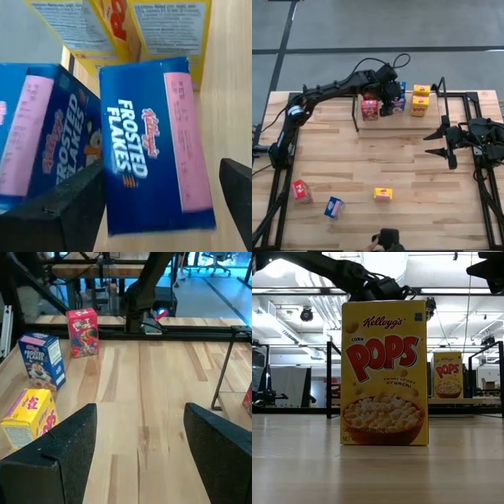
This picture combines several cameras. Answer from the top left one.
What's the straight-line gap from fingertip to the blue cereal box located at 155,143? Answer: 2.6 cm
